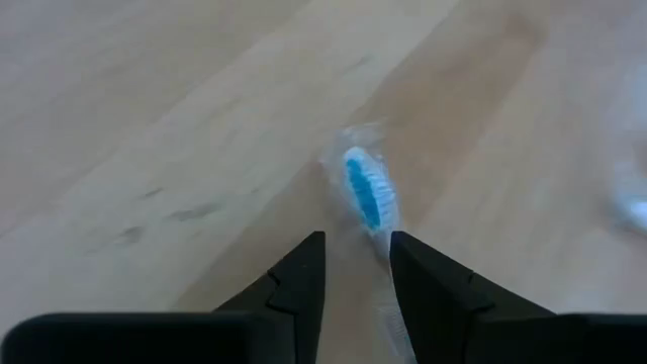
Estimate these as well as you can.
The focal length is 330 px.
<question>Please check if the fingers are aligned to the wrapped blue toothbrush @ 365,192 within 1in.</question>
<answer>Yes.</answer>
